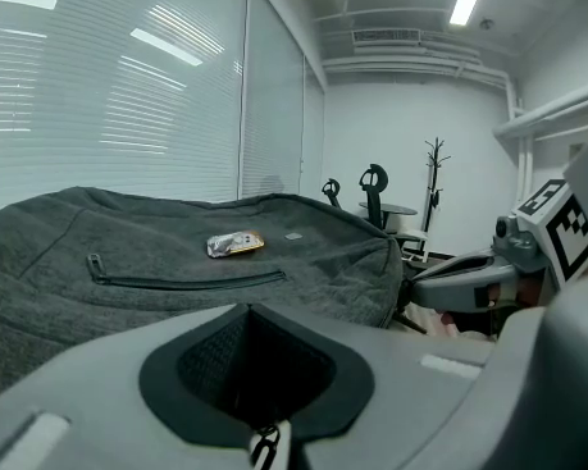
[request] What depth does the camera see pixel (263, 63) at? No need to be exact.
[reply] 0.96 meters
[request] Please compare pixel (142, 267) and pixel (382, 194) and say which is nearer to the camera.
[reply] pixel (142, 267)
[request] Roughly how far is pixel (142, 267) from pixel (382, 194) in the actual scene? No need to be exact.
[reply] 3.12 meters
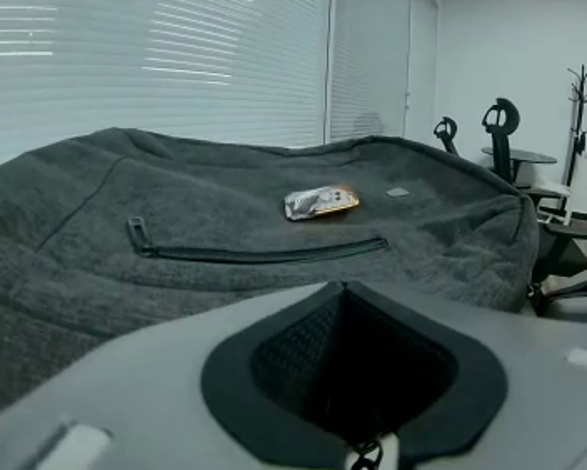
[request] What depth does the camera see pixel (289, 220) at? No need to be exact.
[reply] 0.23 meters
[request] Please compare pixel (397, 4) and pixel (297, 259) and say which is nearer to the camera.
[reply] pixel (297, 259)
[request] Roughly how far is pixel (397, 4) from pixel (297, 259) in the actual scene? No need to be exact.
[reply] 1.87 meters
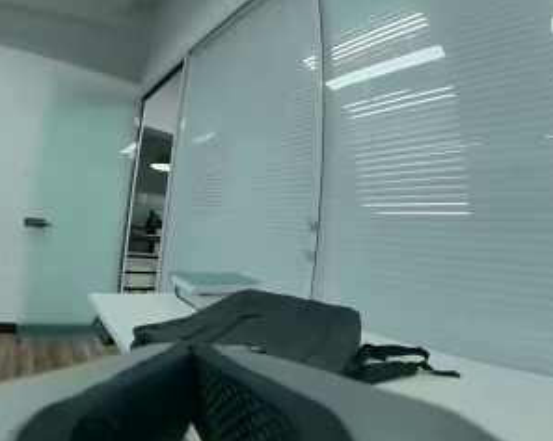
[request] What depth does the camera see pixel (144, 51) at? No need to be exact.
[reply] 2.40 meters
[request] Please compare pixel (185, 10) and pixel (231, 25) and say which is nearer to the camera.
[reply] pixel (231, 25)
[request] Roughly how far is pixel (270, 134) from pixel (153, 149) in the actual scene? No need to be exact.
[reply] 1.82 meters
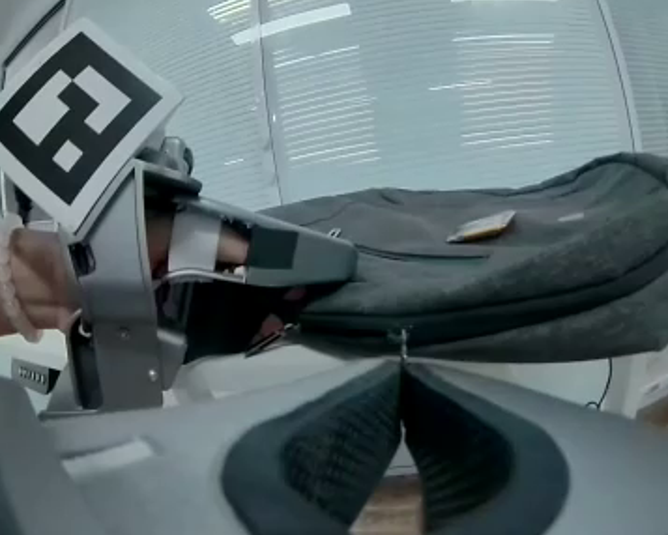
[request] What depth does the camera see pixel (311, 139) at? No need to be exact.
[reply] 0.73 meters
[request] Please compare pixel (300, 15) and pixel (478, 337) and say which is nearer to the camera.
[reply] pixel (478, 337)
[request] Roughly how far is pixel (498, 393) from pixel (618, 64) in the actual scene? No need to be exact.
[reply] 1.07 meters
